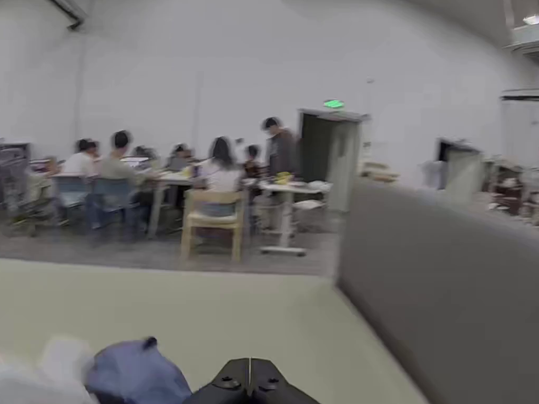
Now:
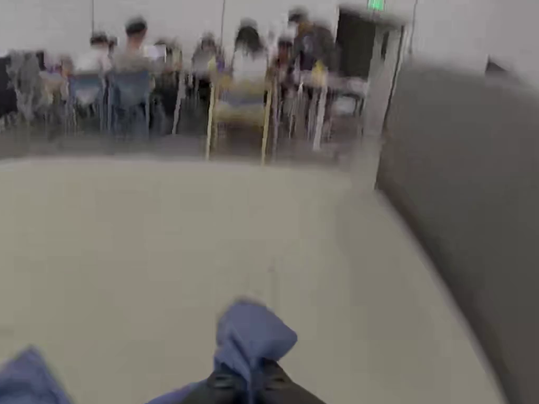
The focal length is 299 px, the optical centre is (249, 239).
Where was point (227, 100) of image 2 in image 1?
[201, 209]
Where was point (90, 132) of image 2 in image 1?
[71, 230]
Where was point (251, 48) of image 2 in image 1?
[224, 164]
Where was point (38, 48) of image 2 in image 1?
[25, 141]
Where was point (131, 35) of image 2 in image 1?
[116, 149]
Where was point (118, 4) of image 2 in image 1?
[103, 108]
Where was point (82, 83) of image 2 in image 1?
[67, 185]
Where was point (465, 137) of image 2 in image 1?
[399, 244]
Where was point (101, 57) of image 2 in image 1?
[86, 162]
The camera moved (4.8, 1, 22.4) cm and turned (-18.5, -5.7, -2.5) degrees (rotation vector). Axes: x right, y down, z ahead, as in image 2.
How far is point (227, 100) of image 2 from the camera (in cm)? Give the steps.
Same point in image 1: (201, 209)
Lens distortion: too large to triangulate
Depth ≈ 251.0 cm
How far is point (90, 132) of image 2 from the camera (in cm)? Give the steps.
Same point in image 1: (71, 230)
Lens distortion: too large to triangulate
Depth ≈ 334.1 cm
